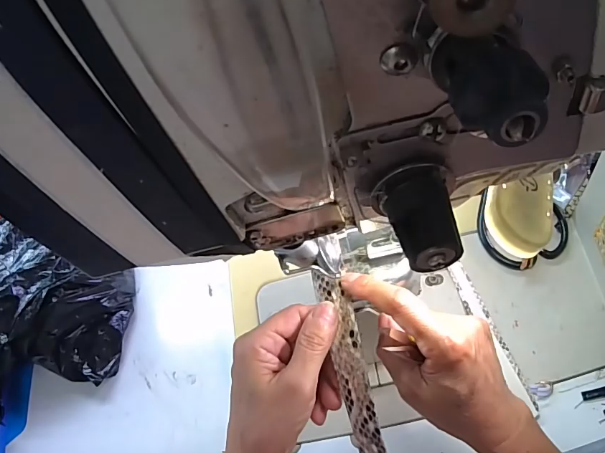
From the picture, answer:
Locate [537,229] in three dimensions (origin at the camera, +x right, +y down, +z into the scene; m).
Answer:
(0.105, -0.002, 0.178)

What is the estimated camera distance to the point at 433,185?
0.131 metres

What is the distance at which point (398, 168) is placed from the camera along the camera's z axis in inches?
5.25

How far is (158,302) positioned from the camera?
54.8 cm

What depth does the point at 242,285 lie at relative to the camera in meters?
0.488

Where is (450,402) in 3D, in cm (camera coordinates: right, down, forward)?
(8.4, 9.7, 22.5)

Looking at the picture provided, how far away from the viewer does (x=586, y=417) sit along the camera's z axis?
322 millimetres

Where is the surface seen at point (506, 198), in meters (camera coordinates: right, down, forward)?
(0.092, -0.015, 0.185)

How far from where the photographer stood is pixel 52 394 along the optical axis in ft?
1.639

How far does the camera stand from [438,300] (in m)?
0.414

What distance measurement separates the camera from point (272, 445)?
0.229 meters

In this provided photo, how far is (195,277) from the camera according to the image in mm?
554
